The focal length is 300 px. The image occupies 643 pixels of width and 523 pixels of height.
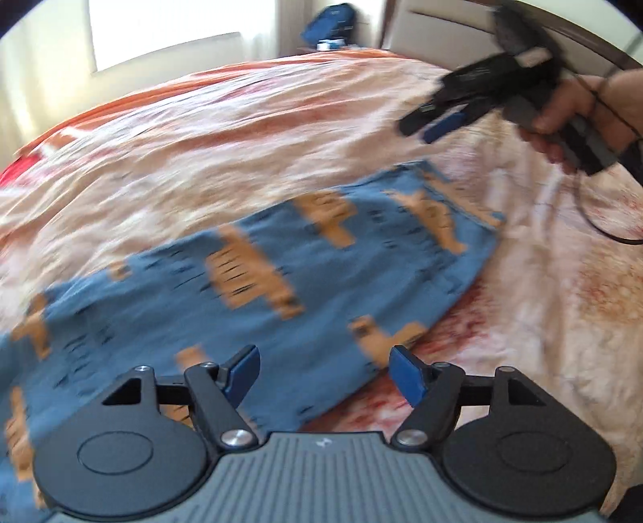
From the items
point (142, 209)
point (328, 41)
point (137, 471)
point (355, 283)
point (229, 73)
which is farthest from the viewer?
point (328, 41)

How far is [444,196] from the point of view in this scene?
0.29 metres

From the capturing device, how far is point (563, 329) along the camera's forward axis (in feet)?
0.67

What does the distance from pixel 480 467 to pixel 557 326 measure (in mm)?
243

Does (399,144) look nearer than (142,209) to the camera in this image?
No

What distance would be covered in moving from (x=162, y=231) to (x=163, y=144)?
8.11 inches

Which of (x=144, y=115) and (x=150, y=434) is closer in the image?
(x=150, y=434)

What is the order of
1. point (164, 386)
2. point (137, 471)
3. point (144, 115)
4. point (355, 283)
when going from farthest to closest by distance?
1. point (144, 115)
2. point (355, 283)
3. point (164, 386)
4. point (137, 471)

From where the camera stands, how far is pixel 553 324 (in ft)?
0.68

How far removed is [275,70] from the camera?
0.71 metres

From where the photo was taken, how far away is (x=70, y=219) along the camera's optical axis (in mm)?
255

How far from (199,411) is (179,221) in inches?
9.05

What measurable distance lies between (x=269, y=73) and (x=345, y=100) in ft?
1.45

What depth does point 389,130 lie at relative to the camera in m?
0.36

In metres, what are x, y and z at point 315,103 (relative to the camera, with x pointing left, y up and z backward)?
(0.016, 0.302, -0.450)

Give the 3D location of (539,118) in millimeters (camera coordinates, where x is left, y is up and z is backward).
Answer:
(-187, 140, -181)

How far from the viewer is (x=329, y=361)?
0.637 feet

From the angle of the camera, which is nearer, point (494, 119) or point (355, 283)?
point (355, 283)

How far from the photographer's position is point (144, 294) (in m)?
0.20

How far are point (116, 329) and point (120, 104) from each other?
3.586ft

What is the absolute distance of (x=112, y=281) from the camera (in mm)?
199

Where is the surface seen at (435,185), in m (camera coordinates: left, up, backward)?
(-0.120, 0.101, -0.296)

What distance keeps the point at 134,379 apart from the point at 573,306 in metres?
0.33
